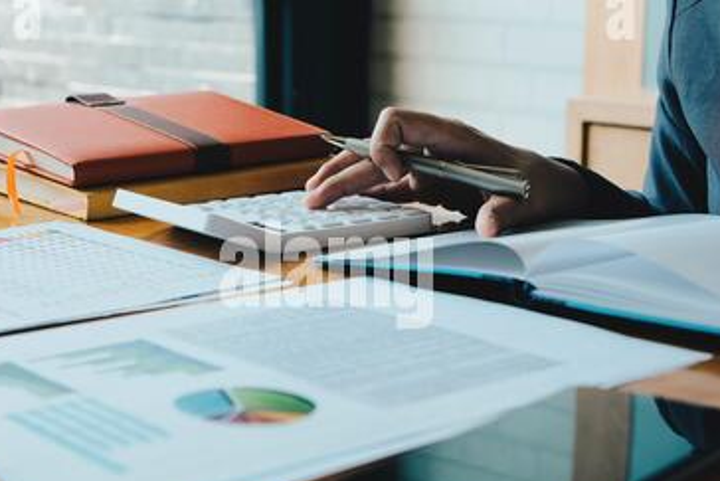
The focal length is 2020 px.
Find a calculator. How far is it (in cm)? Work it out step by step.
Position in the image: (285, 218)
Endpoints: (115, 206), (432, 226)
Apparent size = sqrt((432 - 115)**2 + (226 - 206)**2) = 318 px
Physical size ~ 18.0 cm
Depth = focal length * physical size / apparent size = 2020 * 18.0 / 318 = 114.3 cm
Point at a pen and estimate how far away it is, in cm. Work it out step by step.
Position in the image: (450, 169)
Endpoints: (323, 137), (529, 189)
Apparent size = sqrt((529 - 323)**2 + (189 - 137)**2) = 212 px
Physical size ~ 11.9 cm
Depth = focal length * physical size / apparent size = 2020 * 11.9 / 212 = 113.4 cm
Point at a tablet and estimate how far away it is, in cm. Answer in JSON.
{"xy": [529, 480], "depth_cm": 76.9}
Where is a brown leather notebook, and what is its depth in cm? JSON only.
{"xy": [141, 135], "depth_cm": 129.1}
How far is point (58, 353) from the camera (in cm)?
91.3
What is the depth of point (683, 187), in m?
1.363
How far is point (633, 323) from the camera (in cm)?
97.0
